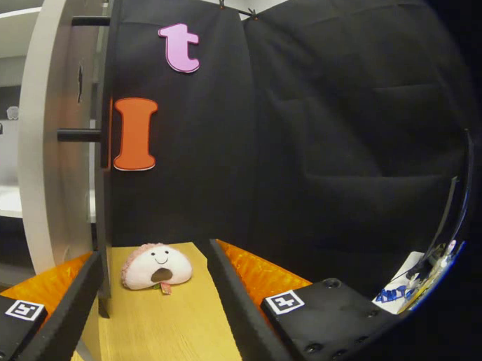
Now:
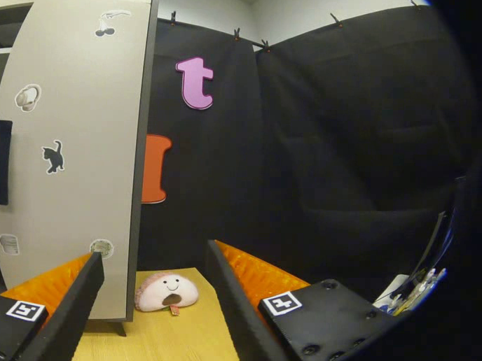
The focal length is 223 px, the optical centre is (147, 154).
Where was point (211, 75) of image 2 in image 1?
[196, 39]
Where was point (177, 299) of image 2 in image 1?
[167, 274]
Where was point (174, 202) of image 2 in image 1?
[163, 168]
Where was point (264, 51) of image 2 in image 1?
[252, 19]
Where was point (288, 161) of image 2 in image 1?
[283, 125]
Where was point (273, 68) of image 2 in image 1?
[262, 33]
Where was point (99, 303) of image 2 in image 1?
hidden
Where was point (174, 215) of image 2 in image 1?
[163, 183]
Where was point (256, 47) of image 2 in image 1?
[243, 15]
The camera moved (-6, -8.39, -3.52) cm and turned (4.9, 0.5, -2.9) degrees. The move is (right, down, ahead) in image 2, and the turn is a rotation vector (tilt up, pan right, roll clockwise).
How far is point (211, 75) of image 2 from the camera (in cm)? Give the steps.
In image 1: (196, 39)
Lens distortion: too large to triangulate
Estimated depth ≈ 100.5 cm
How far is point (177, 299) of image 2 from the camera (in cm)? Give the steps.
In image 1: (167, 274)
Lens distortion: too large to triangulate
Estimated depth ≈ 58.2 cm
